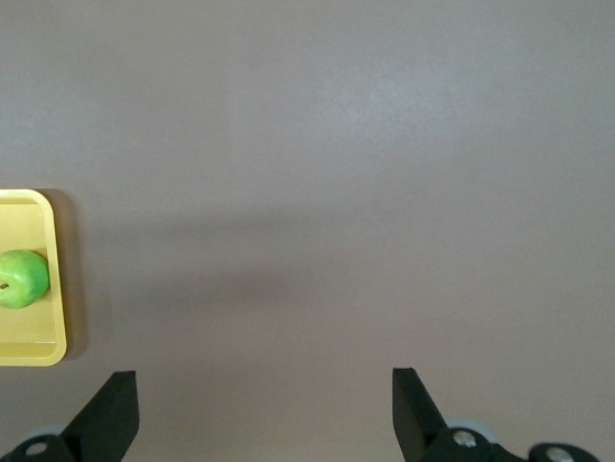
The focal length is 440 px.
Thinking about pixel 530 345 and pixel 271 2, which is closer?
pixel 271 2

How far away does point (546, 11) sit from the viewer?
55.9 cm

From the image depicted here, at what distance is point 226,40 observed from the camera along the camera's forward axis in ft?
1.885

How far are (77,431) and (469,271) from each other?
585mm

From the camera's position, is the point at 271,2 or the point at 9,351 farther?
the point at 9,351

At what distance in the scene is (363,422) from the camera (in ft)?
2.189

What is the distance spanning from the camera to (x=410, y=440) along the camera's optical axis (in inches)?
5.12

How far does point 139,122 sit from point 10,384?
1.528 feet

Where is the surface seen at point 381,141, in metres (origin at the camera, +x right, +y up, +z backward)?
(0.101, 0.122, -0.593)

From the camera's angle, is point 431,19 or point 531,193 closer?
point 431,19

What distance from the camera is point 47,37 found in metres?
0.579

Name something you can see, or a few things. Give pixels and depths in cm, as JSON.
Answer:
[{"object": "tray", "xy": [1, 350], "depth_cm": 64.4}, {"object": "apple", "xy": [16, 280], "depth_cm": 56.8}]

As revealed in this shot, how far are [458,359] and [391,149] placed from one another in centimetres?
32.2

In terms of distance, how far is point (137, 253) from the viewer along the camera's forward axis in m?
0.630

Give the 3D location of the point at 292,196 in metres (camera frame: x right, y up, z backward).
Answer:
(-0.021, 0.048, -0.609)

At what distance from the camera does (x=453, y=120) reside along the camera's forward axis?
1.922 ft

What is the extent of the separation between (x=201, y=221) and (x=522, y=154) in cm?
45.4

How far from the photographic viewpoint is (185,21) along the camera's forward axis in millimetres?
572
